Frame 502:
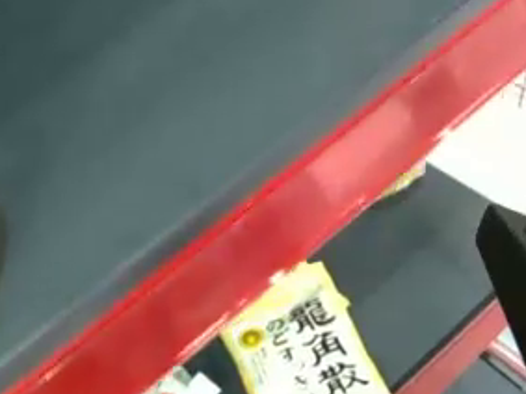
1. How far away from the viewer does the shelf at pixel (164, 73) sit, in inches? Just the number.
12.3
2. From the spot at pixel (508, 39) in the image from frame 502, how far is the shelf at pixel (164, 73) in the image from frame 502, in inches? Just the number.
6.5
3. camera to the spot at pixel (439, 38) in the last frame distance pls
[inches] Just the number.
11.3
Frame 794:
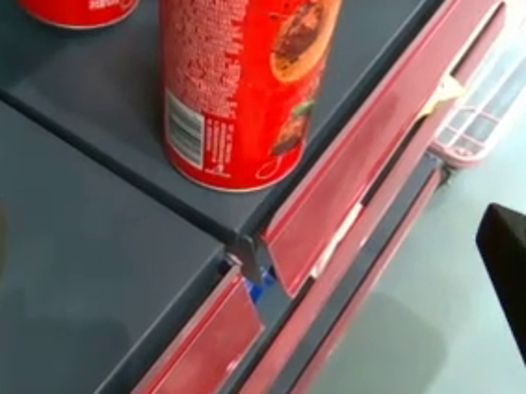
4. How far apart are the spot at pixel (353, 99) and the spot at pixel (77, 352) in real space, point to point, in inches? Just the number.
7.4
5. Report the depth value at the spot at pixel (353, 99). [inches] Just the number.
12.7
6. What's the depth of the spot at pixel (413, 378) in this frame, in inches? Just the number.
48.3
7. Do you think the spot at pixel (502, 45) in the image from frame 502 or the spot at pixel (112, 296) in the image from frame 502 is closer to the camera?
spot at pixel (112, 296) in the image from frame 502
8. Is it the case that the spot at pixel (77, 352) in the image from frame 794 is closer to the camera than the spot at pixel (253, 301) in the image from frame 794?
yes
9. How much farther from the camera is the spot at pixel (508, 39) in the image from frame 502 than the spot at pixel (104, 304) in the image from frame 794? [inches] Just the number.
2.7
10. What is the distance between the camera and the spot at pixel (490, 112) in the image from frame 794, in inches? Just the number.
63.3
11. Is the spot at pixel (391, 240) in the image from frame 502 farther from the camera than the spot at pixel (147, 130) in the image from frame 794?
yes
